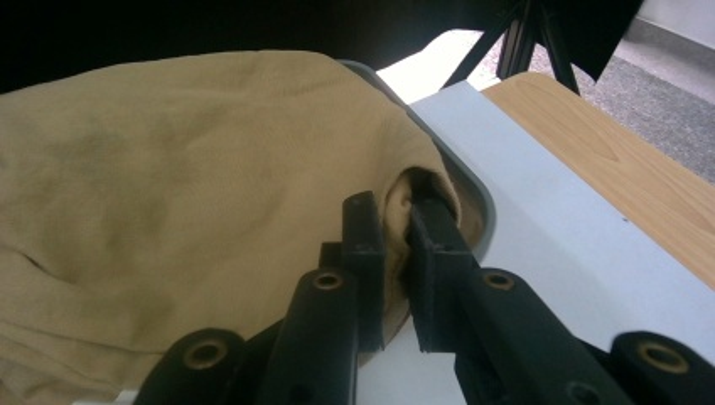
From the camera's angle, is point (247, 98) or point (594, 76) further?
point (594, 76)

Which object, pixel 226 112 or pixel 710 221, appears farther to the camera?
pixel 710 221

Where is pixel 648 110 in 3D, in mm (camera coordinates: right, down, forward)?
(939, -295, 1171)

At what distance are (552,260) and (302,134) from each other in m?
0.197

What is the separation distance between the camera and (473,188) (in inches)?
7.79

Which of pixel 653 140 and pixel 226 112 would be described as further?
pixel 653 140

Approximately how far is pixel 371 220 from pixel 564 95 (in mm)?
388

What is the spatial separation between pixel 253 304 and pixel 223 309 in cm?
1.1

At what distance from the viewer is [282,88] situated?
7.45 inches

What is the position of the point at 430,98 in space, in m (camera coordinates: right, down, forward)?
(0.075, -0.105, 0.374)

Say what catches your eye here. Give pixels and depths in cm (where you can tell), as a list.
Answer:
- garment (169,184)
- cloth (397,228): 9.4 cm

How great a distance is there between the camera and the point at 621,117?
3.840 ft

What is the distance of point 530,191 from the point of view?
0.294 m

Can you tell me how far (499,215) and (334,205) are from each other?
0.166 m

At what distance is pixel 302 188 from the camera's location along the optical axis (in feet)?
0.568

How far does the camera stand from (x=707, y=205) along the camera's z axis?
292 millimetres

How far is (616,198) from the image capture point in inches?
11.96

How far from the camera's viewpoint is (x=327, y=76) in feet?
0.652
